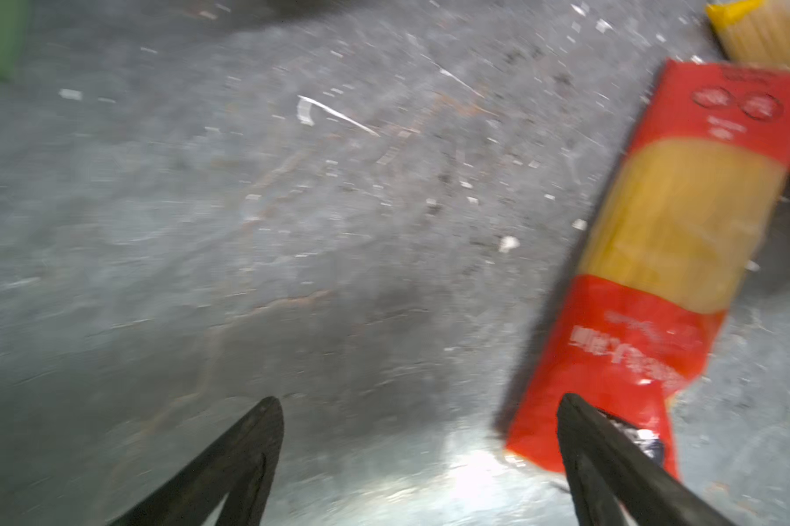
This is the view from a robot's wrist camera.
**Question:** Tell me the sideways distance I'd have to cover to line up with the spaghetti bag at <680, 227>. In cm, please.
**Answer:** That's 15.9 cm right.

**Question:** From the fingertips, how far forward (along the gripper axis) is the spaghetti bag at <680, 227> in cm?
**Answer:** The spaghetti bag at <680, 227> is 10.5 cm ahead.

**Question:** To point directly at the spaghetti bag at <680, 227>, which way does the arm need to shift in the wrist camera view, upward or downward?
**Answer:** Should be up.

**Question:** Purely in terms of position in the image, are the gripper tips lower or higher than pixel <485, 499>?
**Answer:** In the image, the gripper tips appear higher than pixel <485, 499>.

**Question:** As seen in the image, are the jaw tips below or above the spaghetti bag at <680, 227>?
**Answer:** The jaw tips appear below the spaghetti bag at <680, 227> in the image.

